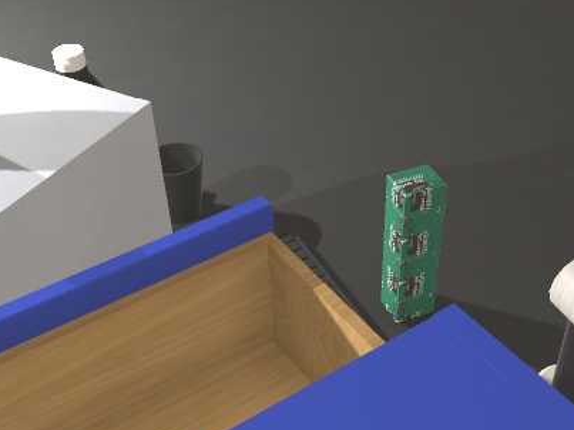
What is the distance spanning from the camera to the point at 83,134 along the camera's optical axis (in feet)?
1.965

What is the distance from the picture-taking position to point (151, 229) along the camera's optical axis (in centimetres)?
68.5

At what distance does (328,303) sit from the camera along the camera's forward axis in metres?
0.448

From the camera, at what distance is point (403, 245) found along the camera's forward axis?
84.6 centimetres

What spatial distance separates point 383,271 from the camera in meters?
0.915

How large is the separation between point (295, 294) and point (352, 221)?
591mm

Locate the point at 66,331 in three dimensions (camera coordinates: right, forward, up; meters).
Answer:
(-0.120, 0.440, -0.063)

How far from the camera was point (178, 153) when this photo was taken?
1075mm

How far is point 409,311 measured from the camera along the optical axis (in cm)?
91.5

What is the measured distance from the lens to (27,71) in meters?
0.677

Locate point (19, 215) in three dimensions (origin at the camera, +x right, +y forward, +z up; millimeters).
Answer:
(-179, 544, -1)

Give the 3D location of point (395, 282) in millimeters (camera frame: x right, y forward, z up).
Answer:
(120, 891, -75)

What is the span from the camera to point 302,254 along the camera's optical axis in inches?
39.14
